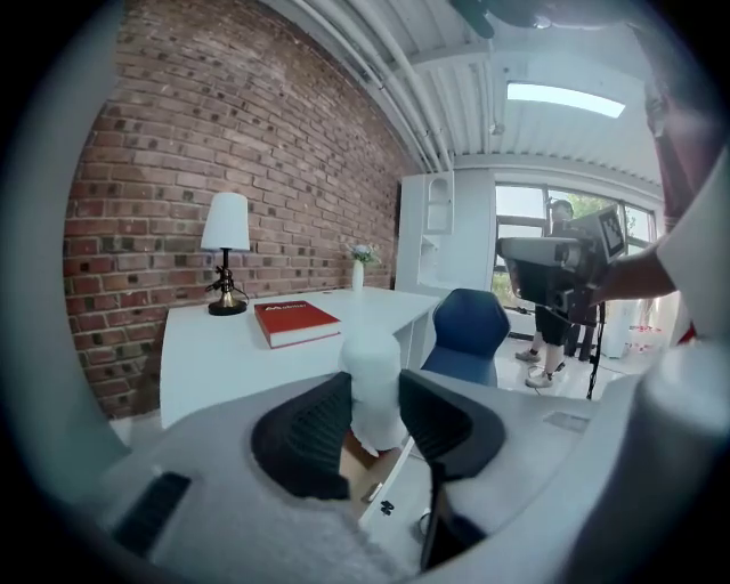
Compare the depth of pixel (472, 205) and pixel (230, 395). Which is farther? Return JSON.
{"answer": "pixel (472, 205)"}
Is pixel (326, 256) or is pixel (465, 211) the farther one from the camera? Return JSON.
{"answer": "pixel (465, 211)"}
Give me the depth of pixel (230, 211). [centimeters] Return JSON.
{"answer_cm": 41.5}
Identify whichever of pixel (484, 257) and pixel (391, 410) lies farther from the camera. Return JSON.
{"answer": "pixel (484, 257)"}
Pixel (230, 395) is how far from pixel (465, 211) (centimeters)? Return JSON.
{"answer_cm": 313.8}
